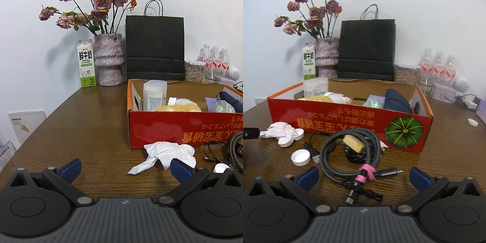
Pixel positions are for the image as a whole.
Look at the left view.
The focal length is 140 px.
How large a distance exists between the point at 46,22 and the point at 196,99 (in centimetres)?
86.4

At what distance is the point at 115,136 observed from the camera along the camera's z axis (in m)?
0.273

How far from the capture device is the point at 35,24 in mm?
568

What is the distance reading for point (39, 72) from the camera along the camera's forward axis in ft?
2.361

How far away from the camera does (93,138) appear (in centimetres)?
27.3

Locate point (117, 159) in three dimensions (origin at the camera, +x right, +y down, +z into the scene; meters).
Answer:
(-0.006, 0.060, 0.217)

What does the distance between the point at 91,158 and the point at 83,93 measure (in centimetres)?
38.7

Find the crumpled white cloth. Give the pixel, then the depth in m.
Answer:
[164,151], 0.186 m

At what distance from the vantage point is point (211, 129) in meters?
0.199

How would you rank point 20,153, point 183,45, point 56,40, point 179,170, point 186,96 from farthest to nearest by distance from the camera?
point 56,40
point 183,45
point 186,96
point 20,153
point 179,170

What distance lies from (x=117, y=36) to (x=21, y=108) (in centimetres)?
85.4

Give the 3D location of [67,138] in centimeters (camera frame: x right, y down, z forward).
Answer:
(-11.3, 3.5, 27.6)

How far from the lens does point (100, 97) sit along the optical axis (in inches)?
19.08

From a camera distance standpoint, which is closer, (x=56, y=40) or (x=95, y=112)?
(x=95, y=112)

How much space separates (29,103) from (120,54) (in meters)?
0.722

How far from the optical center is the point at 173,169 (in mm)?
126

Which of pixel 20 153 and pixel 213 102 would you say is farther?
pixel 213 102

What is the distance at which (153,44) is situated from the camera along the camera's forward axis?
514 millimetres
